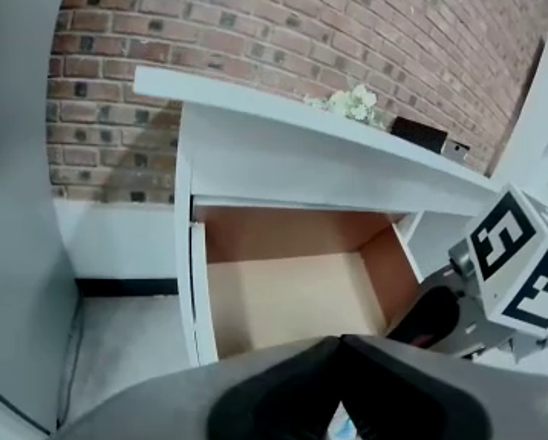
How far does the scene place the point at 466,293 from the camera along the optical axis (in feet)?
0.472

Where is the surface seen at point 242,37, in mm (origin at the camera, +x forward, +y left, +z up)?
(565, 113, 495)

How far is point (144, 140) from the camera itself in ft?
2.119

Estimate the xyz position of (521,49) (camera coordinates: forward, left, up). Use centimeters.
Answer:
(68.6, -137.4, 109.2)

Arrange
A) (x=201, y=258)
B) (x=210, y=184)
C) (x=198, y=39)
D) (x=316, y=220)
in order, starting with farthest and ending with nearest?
(x=198, y=39), (x=316, y=220), (x=201, y=258), (x=210, y=184)

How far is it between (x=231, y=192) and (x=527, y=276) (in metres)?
0.227

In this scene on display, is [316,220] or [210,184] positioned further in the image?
[316,220]

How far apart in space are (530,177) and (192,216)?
1.750 m

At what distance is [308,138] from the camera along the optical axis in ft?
0.609

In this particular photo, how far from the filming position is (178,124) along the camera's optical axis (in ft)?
2.128

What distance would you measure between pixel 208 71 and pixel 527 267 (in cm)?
75.0

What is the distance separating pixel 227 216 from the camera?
23.8cm

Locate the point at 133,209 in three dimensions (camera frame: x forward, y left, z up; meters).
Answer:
(0.717, 0.439, 0.034)

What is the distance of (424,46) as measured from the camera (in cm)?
65.2

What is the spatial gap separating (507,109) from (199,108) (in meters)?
1.794

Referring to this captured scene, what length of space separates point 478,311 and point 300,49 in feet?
2.508

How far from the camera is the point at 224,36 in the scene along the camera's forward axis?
21.79 inches

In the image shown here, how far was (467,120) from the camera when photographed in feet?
2.915

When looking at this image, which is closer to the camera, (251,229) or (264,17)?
(251,229)

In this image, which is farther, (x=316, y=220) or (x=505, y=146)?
(x=505, y=146)

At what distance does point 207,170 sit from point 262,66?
0.586 meters

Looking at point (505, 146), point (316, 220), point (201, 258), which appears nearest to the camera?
point (201, 258)

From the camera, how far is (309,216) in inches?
10.42
